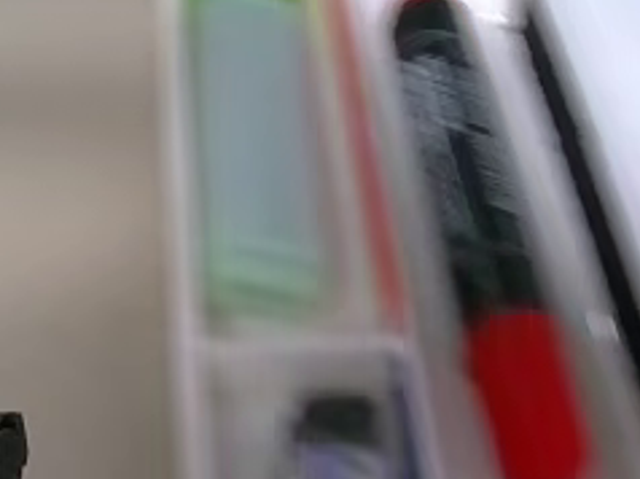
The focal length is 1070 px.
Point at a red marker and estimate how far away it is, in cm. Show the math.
Position in the image: (517, 367)
Edge pixels: (446, 254), (524, 234)
Size in the image = √((524 − 446)² + (254 − 234)²) = 81 px
True size ≈ 1.6 cm
Depth = focal length × true size / size in the image = 1070 × 1.6 / 81 = 21.1 cm
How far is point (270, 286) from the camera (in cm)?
21.9
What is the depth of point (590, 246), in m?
0.23
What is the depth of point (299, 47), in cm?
25.0
